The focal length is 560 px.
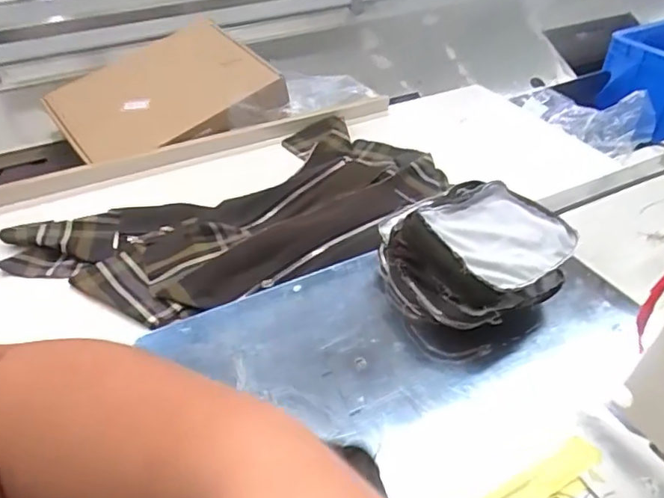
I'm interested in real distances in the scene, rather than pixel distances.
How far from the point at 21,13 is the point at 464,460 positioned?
1441 millimetres

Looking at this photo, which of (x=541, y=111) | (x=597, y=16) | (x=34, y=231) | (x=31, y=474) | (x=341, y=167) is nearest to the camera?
(x=31, y=474)

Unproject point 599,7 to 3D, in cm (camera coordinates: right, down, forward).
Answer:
(66.5, -60.2, 142.4)

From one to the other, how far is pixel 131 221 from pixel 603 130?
808 millimetres

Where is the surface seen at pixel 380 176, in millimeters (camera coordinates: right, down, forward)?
(63, -95, 730)

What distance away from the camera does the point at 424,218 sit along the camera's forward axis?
0.513 meters

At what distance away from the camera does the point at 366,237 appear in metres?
0.642

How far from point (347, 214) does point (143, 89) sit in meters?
0.593

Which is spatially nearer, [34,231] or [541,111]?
[34,231]

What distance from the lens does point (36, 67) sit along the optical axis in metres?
0.979

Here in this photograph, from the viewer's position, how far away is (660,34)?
128.8cm

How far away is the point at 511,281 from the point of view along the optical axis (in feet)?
1.585

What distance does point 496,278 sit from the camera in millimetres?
480

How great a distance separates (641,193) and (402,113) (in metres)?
0.363

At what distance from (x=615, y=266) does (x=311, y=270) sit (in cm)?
36.0

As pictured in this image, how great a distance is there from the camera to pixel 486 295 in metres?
0.497

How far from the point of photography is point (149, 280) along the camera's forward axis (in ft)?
1.884

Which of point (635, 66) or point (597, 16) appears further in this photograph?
point (597, 16)

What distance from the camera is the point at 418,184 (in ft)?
2.370

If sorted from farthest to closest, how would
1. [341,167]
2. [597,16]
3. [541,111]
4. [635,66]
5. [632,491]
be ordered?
[597,16]
[635,66]
[541,111]
[341,167]
[632,491]

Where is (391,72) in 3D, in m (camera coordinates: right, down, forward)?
(0.128, -0.385, 1.226)

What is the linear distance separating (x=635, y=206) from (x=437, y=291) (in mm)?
351

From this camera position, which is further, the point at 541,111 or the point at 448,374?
the point at 541,111
